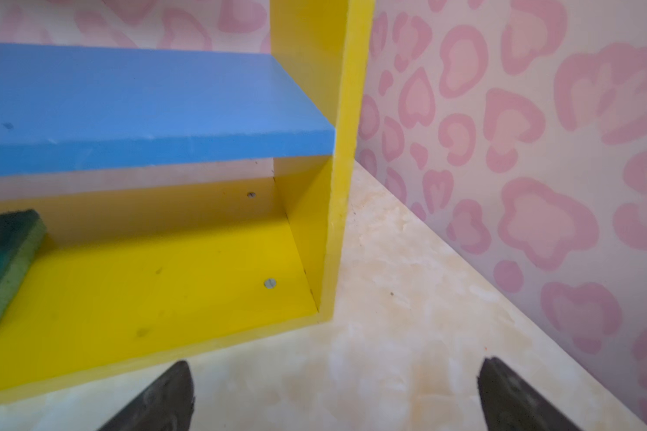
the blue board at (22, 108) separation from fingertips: 0.170m.
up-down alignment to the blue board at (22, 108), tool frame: Up 0.067m.
